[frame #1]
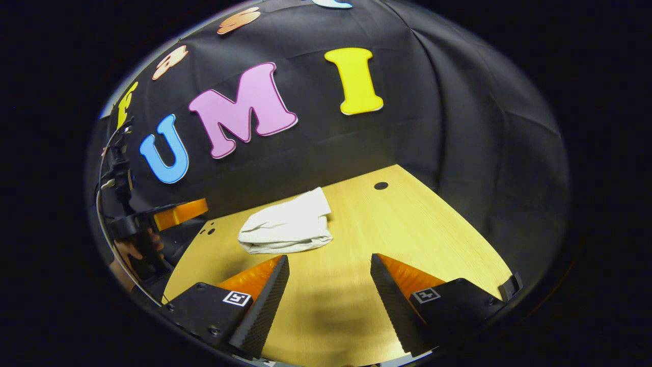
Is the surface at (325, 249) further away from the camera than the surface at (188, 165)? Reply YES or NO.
NO.
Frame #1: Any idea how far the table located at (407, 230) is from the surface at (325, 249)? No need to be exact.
230 millimeters.
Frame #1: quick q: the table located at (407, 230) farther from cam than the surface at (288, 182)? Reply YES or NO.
NO.
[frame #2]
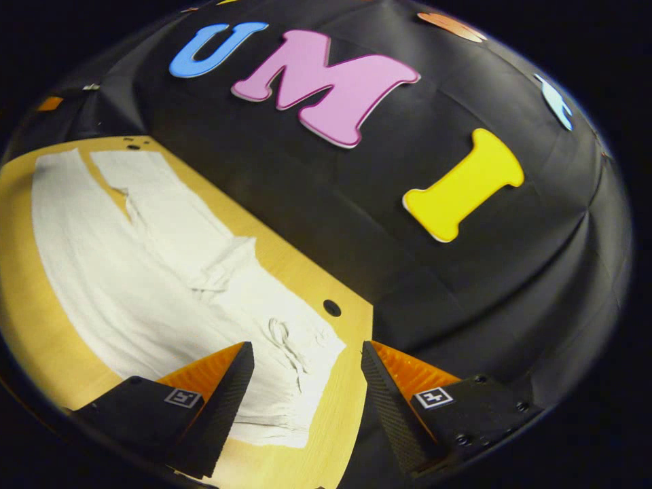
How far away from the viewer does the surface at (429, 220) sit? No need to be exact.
426 millimeters.
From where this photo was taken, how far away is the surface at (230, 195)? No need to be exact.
555 millimeters.
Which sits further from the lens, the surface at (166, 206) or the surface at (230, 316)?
The surface at (166, 206).
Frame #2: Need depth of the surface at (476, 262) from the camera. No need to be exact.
433 millimeters.
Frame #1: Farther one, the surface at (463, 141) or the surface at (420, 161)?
The surface at (420, 161).
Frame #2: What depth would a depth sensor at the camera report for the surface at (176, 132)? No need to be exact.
485 millimeters.
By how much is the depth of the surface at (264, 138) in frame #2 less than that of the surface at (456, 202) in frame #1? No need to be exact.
187 millimeters.
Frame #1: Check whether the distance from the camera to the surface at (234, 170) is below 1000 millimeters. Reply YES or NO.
YES.
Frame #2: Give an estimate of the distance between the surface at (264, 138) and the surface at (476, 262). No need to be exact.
593 millimeters.
